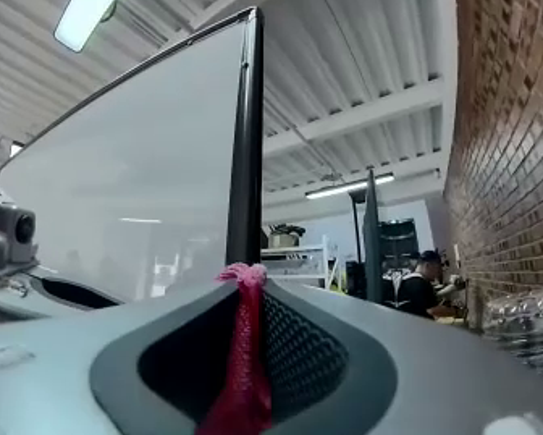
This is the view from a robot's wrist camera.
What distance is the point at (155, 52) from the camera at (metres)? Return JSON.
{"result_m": 1.38}

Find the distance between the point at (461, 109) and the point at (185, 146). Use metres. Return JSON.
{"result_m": 1.79}

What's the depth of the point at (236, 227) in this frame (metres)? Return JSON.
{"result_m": 0.17}

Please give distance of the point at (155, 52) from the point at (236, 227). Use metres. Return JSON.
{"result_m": 1.87}

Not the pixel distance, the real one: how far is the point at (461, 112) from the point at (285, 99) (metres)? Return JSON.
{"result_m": 1.37}

